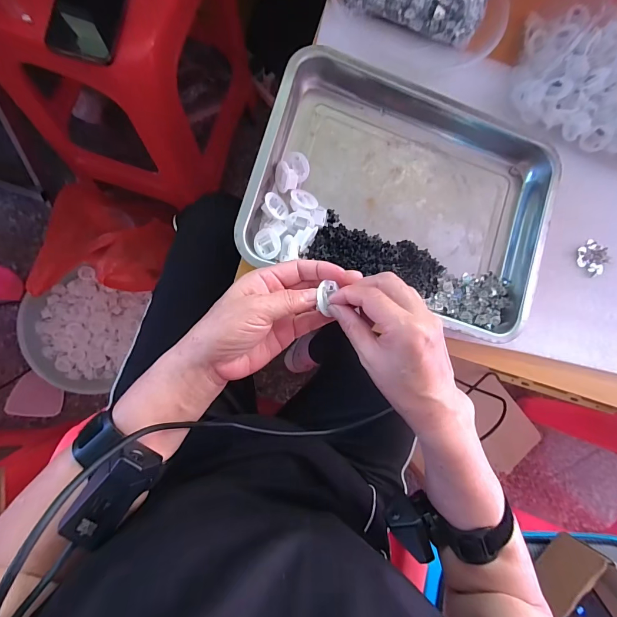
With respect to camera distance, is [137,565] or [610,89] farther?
[610,89]

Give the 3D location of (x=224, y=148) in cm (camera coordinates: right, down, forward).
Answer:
(-19.2, -36.5, 75.4)

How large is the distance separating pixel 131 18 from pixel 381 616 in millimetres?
706

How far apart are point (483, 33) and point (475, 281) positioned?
1.129 feet

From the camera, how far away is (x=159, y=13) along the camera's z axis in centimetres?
47.4

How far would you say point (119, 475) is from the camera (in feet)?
0.728

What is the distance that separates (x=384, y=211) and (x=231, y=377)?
28.5 centimetres

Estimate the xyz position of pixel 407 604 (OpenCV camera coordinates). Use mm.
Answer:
(70, 209, 234)

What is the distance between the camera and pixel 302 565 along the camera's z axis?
0.730ft

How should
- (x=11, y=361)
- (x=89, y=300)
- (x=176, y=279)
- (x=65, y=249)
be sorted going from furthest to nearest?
1. (x=11, y=361)
2. (x=89, y=300)
3. (x=65, y=249)
4. (x=176, y=279)

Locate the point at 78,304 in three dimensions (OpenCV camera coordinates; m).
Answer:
(-0.599, -0.011, 0.860)

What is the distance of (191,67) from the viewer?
3.103ft

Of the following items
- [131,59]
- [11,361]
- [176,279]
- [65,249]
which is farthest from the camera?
[11,361]

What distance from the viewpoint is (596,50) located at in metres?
0.453

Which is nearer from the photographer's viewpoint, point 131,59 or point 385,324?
point 385,324

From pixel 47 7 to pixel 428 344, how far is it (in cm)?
65.8

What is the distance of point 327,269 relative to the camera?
11.92 inches

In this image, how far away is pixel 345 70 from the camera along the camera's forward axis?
0.405m

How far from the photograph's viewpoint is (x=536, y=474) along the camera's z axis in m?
1.017

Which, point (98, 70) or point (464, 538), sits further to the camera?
point (98, 70)

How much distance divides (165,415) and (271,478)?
5.04 inches

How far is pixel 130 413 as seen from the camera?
0.270 metres

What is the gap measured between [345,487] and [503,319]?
29.0cm
